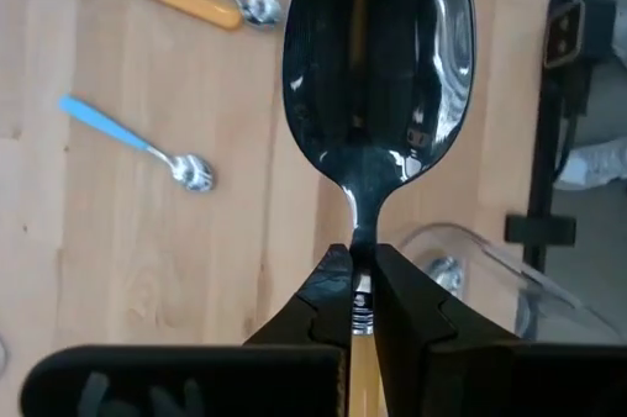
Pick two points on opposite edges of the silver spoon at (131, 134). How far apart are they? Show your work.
True size ~ 15.1 cm
Edge pixels: (72, 97), (212, 185)
Size in the image = sqrt((212 - 72)**2 + (185 - 97)**2) = 165 px
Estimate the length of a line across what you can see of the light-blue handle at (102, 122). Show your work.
True size ~ 9.1 cm
Edge pixels: (60, 100), (148, 147)
Size in the image = sqrt((148 - 60)**2 + (147 - 100)**2) = 100 px
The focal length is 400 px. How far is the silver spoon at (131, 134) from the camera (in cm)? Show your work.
Distance = focal length * true size / size in the image = 400 * 15.1 / 165 = 36.6 cm
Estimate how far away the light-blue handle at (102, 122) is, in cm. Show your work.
Distance = focal length * true size / size in the image = 400 * 9.1 / 100 = 36.4 cm
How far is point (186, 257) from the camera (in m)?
0.367
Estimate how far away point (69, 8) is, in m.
0.362
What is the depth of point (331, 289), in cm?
7.7
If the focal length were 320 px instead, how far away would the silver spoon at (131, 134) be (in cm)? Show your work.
Distance = focal length * true size / size in the image = 320 * 15.1 / 165 = 29.3 cm
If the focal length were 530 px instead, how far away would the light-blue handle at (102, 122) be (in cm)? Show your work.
Distance = focal length * true size / size in the image = 530 * 9.1 / 100 = 48.2 cm
